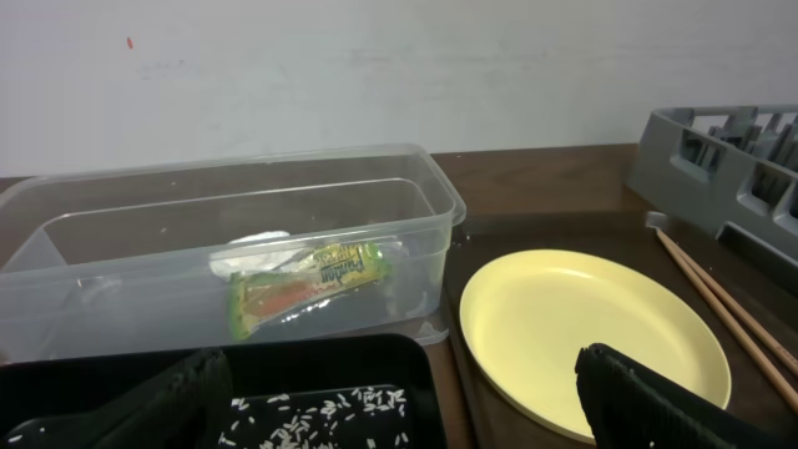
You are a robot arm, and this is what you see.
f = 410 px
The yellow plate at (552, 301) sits 28.5 cm from the gripper's fingertips.
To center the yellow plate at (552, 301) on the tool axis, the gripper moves 13.0 cm right and 13.9 cm down.
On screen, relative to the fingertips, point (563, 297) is higher.
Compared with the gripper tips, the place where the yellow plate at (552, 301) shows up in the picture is higher.
